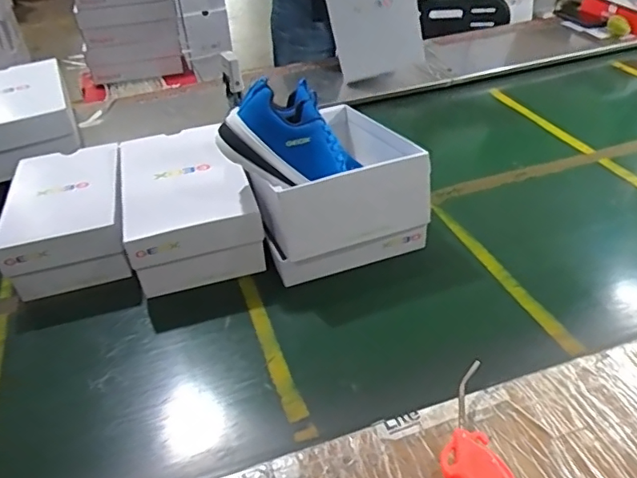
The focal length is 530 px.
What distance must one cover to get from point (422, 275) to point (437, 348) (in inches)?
5.02

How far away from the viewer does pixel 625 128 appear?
5.497ft

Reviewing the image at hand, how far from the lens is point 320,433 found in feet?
1.943

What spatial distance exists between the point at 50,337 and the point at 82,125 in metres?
0.593

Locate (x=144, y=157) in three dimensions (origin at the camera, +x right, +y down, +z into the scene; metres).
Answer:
(-0.281, -0.131, 0.852)

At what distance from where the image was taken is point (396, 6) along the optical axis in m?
1.186

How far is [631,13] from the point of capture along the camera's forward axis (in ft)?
4.644

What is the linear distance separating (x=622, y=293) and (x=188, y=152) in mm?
682

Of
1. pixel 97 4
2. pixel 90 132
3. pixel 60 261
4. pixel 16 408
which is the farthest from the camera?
pixel 97 4

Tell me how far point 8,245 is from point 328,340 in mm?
452

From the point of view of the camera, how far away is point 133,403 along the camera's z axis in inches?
24.81

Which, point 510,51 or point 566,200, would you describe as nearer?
point 566,200

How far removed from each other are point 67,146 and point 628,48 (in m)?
1.415

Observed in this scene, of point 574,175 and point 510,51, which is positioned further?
point 510,51

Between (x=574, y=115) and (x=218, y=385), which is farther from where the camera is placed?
(x=574, y=115)

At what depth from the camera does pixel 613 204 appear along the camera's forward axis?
2.951 feet

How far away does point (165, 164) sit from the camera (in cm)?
82.9

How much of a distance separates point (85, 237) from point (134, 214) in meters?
0.074

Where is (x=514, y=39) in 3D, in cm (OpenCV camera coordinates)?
(70.2, -71.6, 192.7)

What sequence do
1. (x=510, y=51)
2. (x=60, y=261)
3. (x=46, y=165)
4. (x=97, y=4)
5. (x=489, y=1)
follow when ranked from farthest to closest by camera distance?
(x=510, y=51), (x=489, y=1), (x=97, y=4), (x=46, y=165), (x=60, y=261)

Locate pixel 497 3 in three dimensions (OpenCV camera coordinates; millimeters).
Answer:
(557, -731, 1664)

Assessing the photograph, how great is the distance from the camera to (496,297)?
73.3 cm

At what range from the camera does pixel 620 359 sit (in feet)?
2.015
